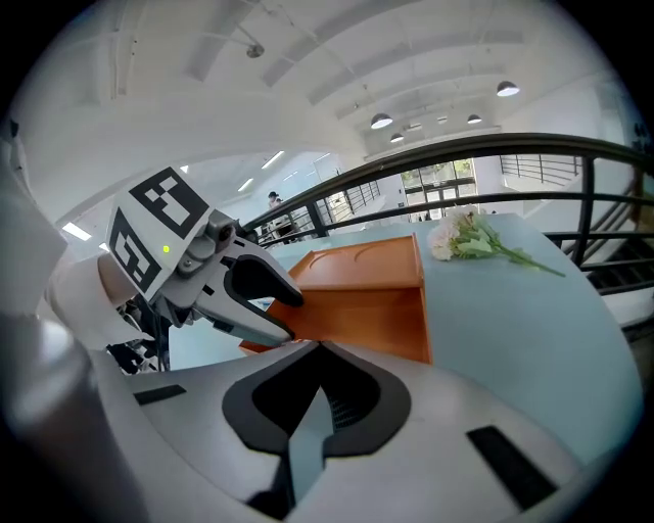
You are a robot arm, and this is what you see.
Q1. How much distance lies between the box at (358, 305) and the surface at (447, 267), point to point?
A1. About 197 mm.

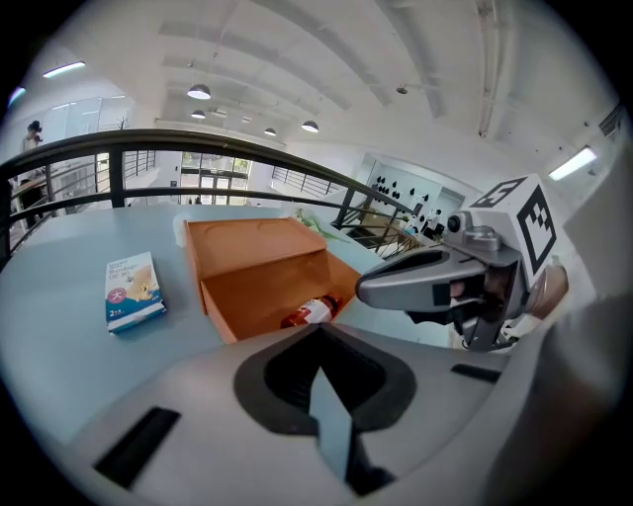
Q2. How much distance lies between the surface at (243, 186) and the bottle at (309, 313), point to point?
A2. About 6207 mm.

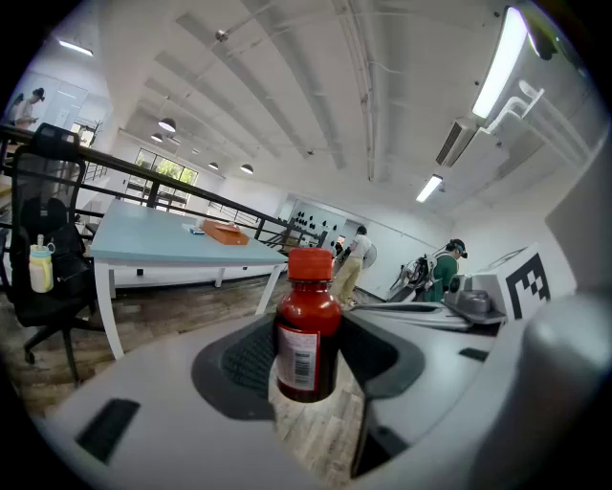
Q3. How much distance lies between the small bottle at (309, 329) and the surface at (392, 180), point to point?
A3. About 5052 mm.

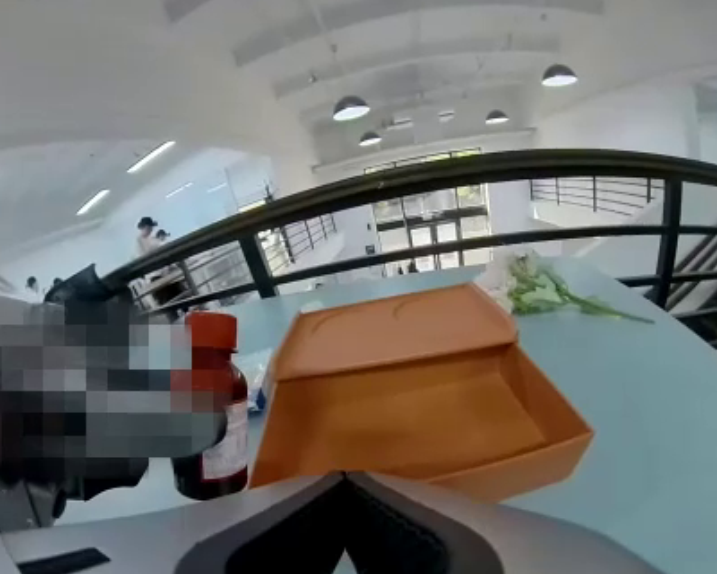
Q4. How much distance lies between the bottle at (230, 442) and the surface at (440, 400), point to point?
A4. About 205 mm.

